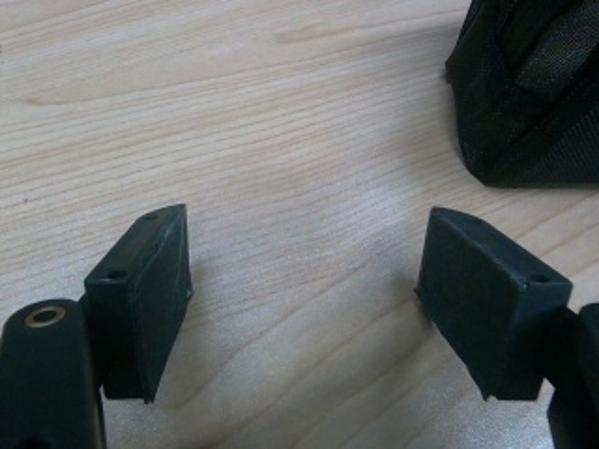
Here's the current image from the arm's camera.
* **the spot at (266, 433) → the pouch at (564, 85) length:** 0.10 m
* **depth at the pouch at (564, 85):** 0.10 m
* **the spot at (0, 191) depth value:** 0.11 m
